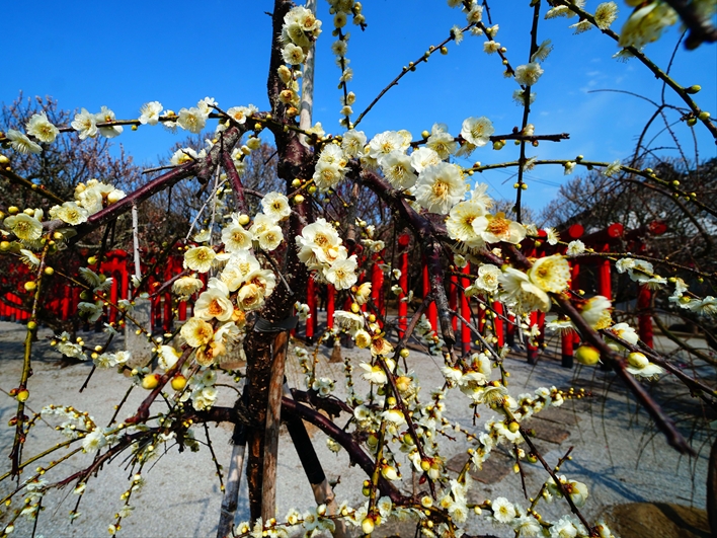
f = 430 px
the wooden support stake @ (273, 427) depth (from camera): 4.5 feet.
